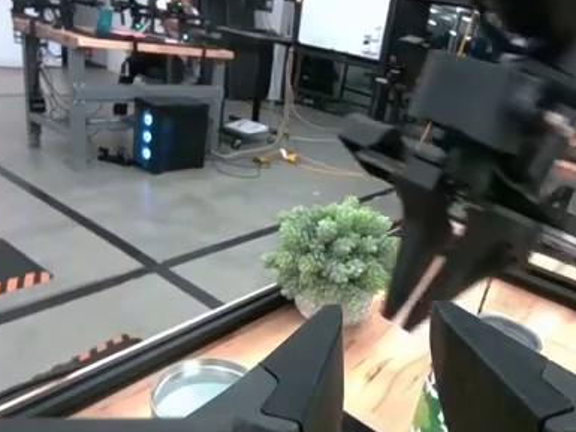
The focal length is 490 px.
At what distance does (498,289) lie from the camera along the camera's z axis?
2.356 ft

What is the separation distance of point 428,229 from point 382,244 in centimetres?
26.3

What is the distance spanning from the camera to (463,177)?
25.5 centimetres

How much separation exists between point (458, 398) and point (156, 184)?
11.819 feet

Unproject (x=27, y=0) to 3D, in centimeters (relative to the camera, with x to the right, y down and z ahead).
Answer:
(-172.1, -143.4, 349.7)

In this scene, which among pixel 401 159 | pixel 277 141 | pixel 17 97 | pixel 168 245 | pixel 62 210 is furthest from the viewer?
pixel 17 97

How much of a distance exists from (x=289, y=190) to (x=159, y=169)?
0.991m

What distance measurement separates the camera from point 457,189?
264 millimetres

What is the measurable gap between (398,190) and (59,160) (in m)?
3.899

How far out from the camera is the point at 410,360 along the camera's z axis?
521 mm

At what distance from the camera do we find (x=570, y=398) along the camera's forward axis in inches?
2.28

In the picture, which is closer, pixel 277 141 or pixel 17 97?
pixel 277 141

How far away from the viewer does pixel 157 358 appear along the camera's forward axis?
466mm

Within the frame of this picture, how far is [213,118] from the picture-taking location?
4096 millimetres

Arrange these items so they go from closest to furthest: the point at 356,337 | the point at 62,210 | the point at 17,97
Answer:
1. the point at 356,337
2. the point at 62,210
3. the point at 17,97

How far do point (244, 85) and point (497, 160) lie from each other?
477.1 cm

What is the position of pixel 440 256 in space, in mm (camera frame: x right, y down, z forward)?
(91, 24, 280)

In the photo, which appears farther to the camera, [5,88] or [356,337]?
[5,88]

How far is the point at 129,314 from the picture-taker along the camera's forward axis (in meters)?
2.050

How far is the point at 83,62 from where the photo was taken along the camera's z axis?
3521mm

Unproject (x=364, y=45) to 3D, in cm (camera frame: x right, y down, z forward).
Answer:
(68.4, -150.3, 430.0)

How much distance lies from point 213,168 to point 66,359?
8.257 ft

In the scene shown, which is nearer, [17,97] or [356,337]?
[356,337]
